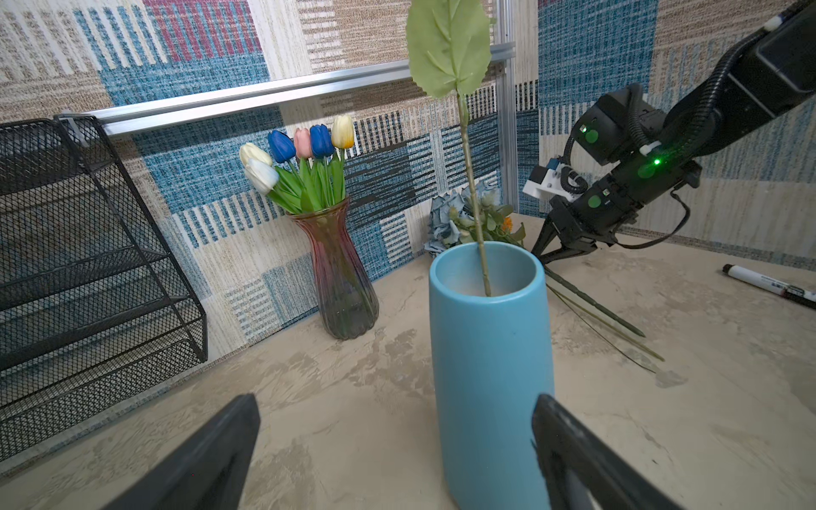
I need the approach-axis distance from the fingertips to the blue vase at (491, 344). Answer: 2.4 in.
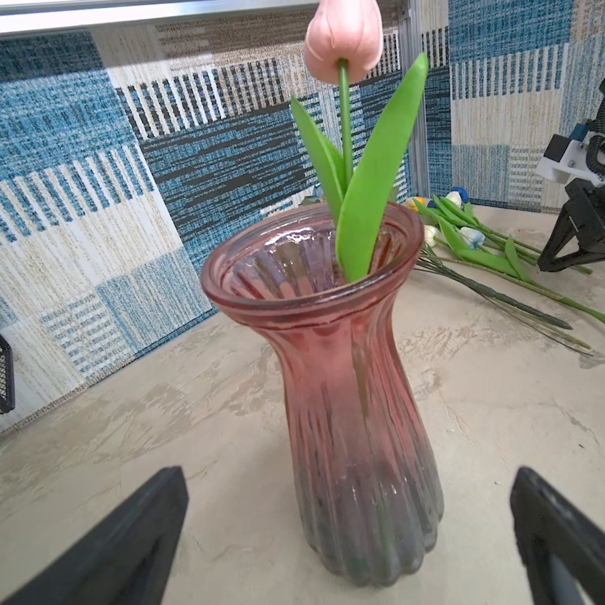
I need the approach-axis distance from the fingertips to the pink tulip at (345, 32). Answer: 4.7 in.
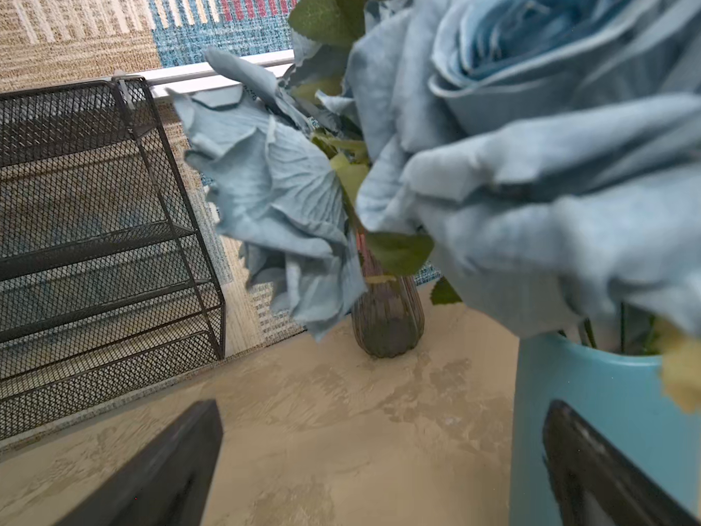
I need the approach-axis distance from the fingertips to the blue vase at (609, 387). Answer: 1.4 in.
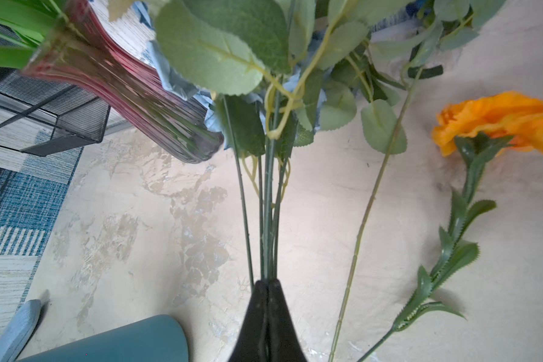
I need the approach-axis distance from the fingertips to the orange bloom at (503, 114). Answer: 3.6 in.
